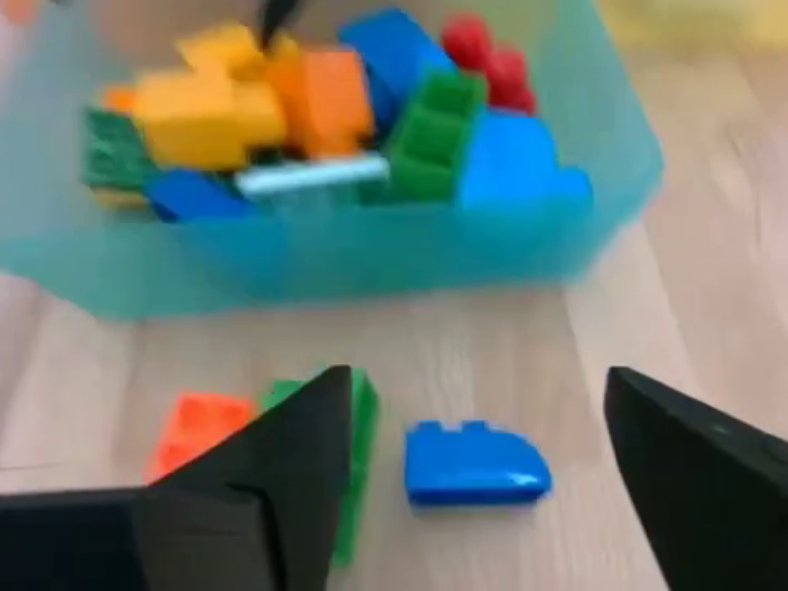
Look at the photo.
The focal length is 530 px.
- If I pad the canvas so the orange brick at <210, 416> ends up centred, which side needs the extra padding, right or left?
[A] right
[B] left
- B
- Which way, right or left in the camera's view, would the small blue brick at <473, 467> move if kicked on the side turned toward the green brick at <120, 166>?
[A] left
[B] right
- B
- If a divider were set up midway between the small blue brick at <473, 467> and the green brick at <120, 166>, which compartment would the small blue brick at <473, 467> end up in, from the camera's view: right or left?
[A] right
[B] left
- A
